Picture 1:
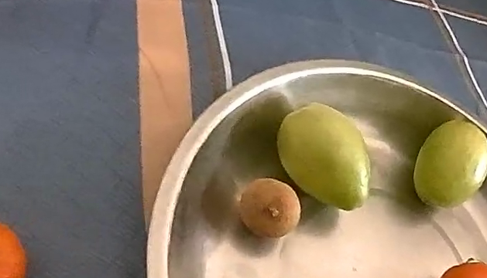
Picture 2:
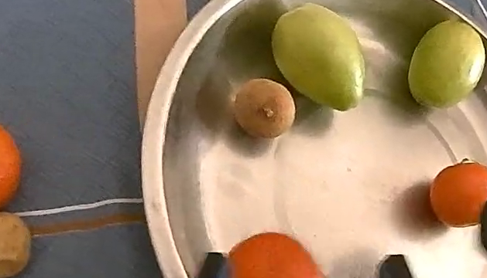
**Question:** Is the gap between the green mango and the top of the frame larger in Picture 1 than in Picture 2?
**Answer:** yes

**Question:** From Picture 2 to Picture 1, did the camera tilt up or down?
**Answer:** up

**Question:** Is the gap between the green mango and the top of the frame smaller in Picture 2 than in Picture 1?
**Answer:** yes

